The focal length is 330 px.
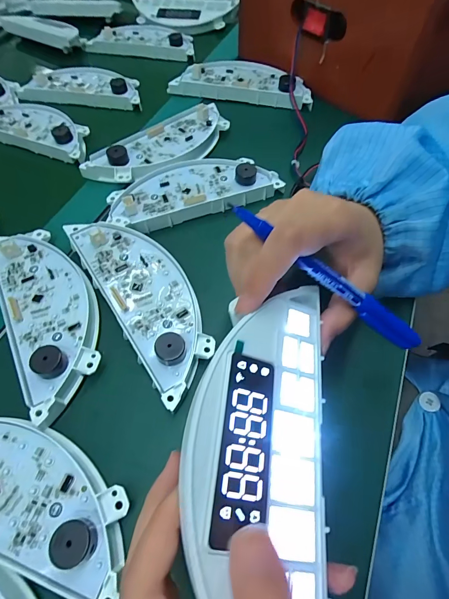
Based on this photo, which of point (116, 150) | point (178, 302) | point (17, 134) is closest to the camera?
point (178, 302)

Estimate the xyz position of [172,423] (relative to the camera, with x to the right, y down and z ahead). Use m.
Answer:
(-0.036, 0.085, 0.225)

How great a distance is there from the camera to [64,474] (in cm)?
19.9

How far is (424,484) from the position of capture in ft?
1.004

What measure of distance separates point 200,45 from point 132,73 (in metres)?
0.131

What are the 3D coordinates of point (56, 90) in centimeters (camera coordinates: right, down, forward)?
(-23.8, -29.7, 46.5)

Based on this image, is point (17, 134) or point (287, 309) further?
point (17, 134)

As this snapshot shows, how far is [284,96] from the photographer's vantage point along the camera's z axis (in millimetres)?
409

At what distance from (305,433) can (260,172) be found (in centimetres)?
26.4

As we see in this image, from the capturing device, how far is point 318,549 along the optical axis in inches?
5.20

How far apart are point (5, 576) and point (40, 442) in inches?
2.59

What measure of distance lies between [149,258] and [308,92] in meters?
0.309

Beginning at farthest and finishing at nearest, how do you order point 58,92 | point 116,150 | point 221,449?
point 58,92 → point 116,150 → point 221,449

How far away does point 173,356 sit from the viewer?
224 millimetres

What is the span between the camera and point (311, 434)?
15.3cm

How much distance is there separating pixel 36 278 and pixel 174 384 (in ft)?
0.499

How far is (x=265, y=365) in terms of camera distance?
0.516 feet

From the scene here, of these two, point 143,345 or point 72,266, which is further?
point 72,266

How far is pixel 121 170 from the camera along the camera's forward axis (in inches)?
13.12

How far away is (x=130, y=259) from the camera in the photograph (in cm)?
27.3

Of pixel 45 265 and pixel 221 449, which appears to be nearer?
pixel 221 449

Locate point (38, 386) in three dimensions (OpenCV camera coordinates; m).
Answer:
(-0.127, 0.059, 0.224)

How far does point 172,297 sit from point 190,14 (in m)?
0.563
